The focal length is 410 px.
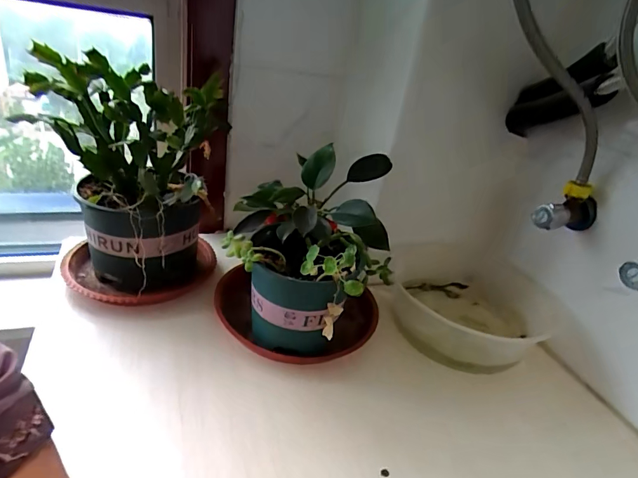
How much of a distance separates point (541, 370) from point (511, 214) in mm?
237

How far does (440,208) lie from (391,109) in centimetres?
21.8

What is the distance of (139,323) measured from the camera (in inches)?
21.35

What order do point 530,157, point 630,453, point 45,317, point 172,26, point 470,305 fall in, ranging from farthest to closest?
1. point 45,317
2. point 172,26
3. point 470,305
4. point 530,157
5. point 630,453

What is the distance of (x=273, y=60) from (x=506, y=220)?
44.7cm

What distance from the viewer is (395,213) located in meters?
0.629

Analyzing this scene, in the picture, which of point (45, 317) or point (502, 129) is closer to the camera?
point (502, 129)

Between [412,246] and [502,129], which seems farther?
[412,246]

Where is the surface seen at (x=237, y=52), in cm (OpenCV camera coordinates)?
(-12.6, -28.7, 63.5)

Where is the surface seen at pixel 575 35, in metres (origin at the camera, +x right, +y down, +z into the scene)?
(0.383, -0.304, 0.617)

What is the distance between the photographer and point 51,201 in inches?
45.02

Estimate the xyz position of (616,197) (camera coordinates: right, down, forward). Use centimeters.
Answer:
(37.5, -5.2, 52.1)

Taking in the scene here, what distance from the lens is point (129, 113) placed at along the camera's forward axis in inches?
20.09

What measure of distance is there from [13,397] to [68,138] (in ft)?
1.148

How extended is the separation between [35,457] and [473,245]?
623 mm

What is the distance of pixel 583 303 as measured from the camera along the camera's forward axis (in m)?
0.550

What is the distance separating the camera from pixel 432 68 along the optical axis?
629 mm

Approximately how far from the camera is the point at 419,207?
2.081 ft

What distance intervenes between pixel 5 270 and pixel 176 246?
50.9 cm

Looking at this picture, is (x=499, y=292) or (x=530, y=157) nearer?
(x=530, y=157)

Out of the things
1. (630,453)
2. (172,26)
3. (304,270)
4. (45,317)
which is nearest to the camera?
(304,270)

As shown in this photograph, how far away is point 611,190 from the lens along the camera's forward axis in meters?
0.524

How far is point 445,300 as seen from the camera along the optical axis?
0.674 m
